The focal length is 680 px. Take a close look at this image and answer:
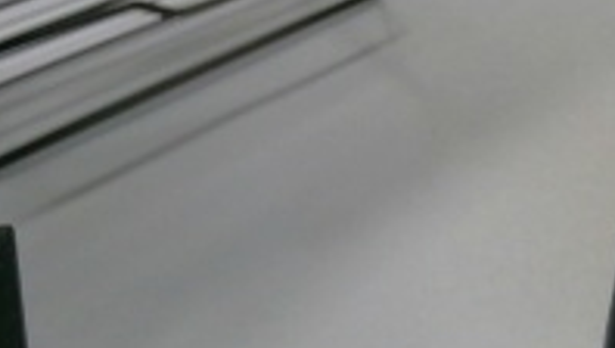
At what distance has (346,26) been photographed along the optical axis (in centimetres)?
29.8

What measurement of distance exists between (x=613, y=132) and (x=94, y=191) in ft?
0.655

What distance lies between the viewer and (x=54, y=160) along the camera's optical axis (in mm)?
228

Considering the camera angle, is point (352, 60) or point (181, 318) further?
point (352, 60)

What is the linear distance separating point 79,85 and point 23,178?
48mm

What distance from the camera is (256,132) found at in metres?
0.250

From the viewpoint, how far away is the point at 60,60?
260mm

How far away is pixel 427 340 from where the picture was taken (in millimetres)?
204

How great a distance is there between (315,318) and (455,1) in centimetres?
18.1

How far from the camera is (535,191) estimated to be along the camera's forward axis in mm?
250

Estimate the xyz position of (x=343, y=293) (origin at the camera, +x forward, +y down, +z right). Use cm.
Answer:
(21.0, 3.7, 1.1)

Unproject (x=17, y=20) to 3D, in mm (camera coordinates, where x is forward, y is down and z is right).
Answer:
(272, -64, -120)

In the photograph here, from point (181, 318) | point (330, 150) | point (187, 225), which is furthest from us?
point (330, 150)

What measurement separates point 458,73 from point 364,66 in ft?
0.128

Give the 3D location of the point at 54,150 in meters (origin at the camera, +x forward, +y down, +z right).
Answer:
(0.231, -0.008, -0.089)

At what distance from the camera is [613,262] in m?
0.233

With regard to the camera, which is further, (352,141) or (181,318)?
(352,141)

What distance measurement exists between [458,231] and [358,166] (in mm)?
41

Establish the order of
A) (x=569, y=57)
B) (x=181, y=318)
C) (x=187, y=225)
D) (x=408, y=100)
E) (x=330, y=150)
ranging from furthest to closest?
(x=569, y=57)
(x=408, y=100)
(x=330, y=150)
(x=187, y=225)
(x=181, y=318)

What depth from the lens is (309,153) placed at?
9.69 inches

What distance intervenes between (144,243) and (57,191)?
37mm

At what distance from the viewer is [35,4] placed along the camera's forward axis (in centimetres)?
28.1
